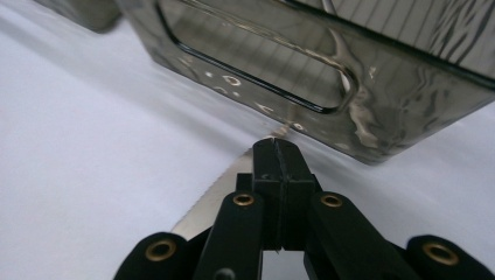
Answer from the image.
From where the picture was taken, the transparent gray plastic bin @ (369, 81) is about 3.0 inches away.
